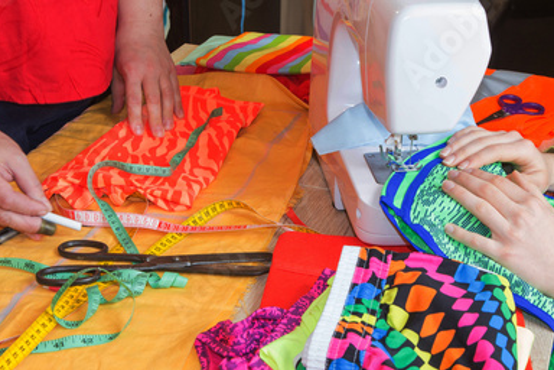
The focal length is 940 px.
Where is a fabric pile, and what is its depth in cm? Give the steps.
Pixel: (383, 353)
Opposite edges: (198, 353), (527, 353)
Span in the image = 527 - 198 = 329 px
Physical span ≈ 29.4 cm
Depth = focal length * physical span / span in the image = 940 * 29.4 / 329 = 84.0 cm
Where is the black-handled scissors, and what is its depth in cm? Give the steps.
Pixel: (149, 263)
Opposite edges: (36, 275), (270, 263)
Span in the image = sqrt((270 - 36)^2 + (275 - 263)^2) = 234 px
Physical span ≈ 25.3 cm
Depth = focal length * physical span / span in the image = 940 * 25.3 / 234 = 101.6 cm
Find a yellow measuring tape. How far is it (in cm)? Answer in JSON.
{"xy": [64, 310], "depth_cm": 98.0}
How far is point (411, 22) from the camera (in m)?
0.893
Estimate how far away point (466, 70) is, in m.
0.921
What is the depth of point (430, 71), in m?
0.919
